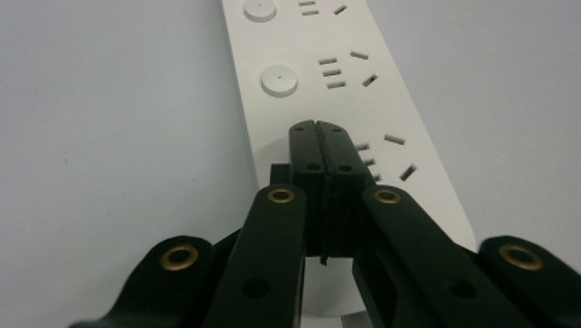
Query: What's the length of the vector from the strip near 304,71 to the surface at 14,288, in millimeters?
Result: around 145 millimeters
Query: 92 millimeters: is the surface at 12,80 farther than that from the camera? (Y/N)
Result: Y
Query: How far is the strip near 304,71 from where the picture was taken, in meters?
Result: around 0.132 meters
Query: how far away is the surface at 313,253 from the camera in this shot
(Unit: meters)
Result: around 0.085 meters
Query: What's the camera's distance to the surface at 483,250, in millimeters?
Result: around 62 millimeters
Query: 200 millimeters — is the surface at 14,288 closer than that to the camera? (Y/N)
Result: Y
